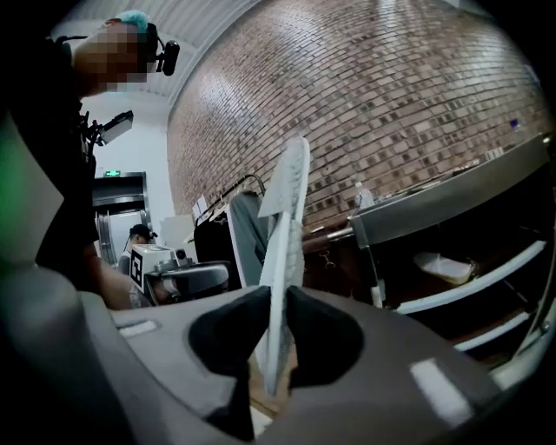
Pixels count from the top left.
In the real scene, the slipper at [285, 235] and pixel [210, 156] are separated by 1711 mm, point to point.
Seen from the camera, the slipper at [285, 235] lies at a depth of 112 mm.
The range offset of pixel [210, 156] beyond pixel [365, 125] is 807 mm.
